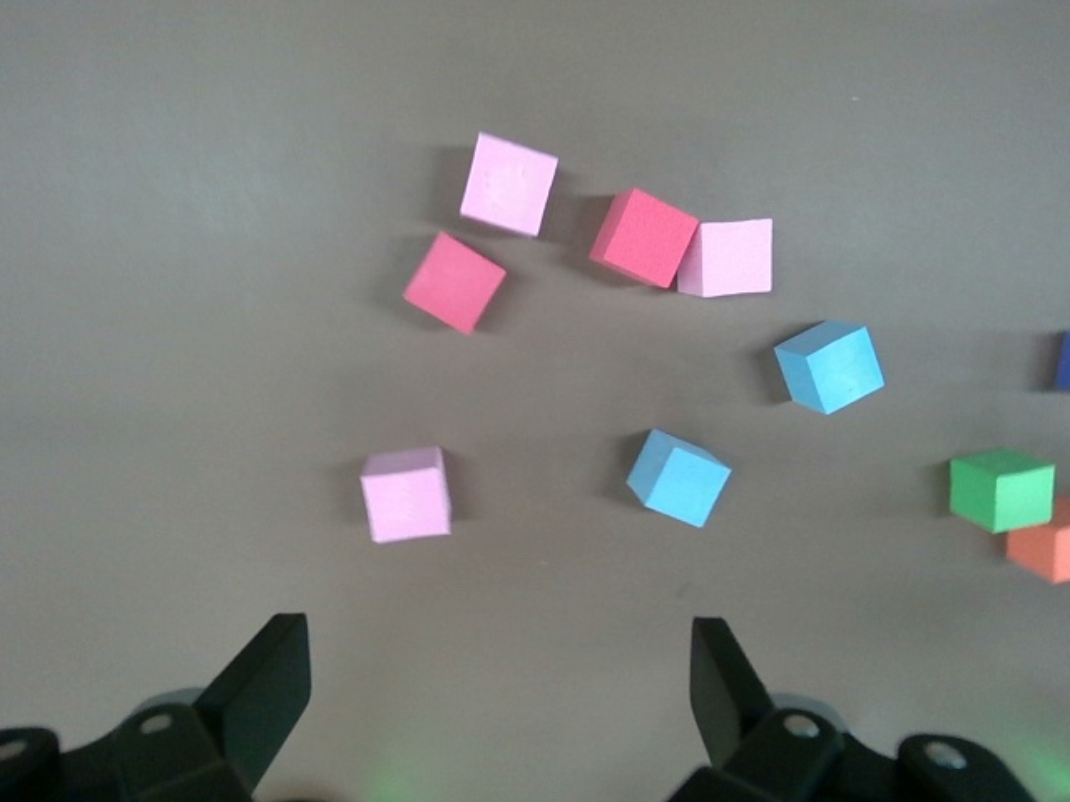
- How far should the jaws open to grab the light blue block at (830, 366)?
- approximately 7.8 centimetres
- For a two-finger grasp, how wide is the pale pink block at (403, 483)?
- approximately 6.9 centimetres
